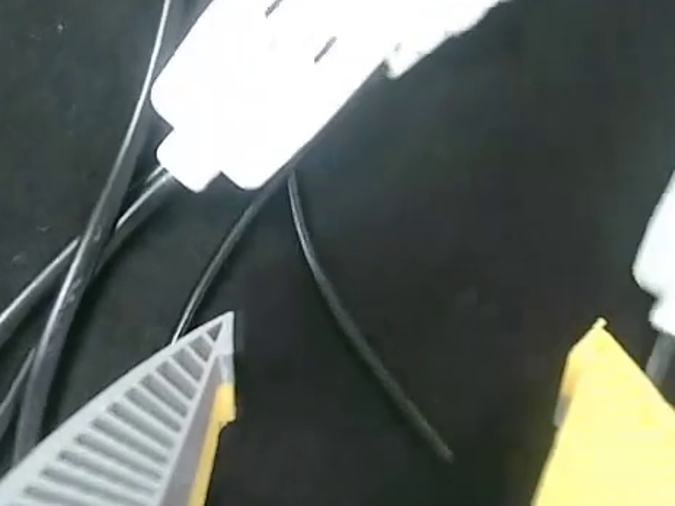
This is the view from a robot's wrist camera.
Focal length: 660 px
How far off is the outlet socket at column 278, row 22 from the surface at column 421, row 195?
(A) 5.6 cm
(B) 3.2 cm
A
Estimate the camera's range to the outlet socket at column 278, row 22.
(A) 5.6 cm
(B) 57.5 cm
(C) 12.2 cm
(D) 26.4 cm
C
How far are the surface at column 282, row 185 and the surface at column 630, row 182 from each other?
(A) 9.0 cm
(B) 4.1 cm
A
If I drew a straight line from the surface at column 665, row 393 to the surface at column 13, row 10, how long would it be?
(A) 18.4 cm
(B) 39.0 cm
(C) 83.0 cm
(D) 8.6 cm
A
Quick one: depth of the surface at column 13, row 10?
(A) 8.3 cm
(B) 12.7 cm
(C) 5.4 cm
B
So how far away from us is the surface at column 440, row 218 in this picture?
(A) 1.9 cm
(B) 3.8 cm
(C) 7.8 cm
(D) 16.0 cm
D
Determine whether the surface at column 630, row 182 or the surface at column 282, row 185 is closer to the camera.
(A) the surface at column 630, row 182
(B) the surface at column 282, row 185
B
